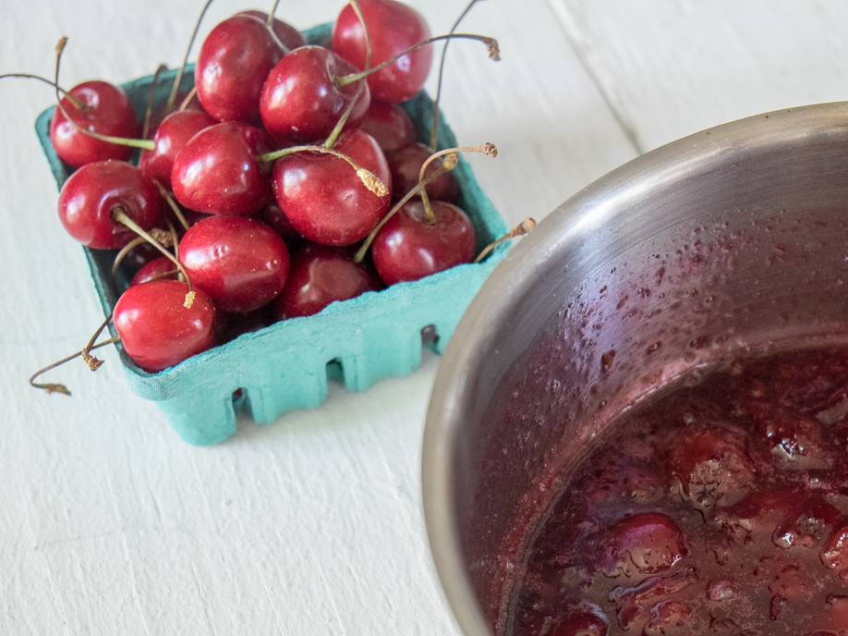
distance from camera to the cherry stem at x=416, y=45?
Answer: ~407 millimeters.
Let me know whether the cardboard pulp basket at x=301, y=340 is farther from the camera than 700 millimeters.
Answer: No.
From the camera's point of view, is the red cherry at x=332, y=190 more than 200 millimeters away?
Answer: Yes.
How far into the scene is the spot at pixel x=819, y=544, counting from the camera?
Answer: ~385 millimeters.
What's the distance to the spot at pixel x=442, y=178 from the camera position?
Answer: ~422 millimeters.
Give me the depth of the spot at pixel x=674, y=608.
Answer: ~373 millimeters.
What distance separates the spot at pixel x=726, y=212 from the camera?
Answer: ~404 millimeters.
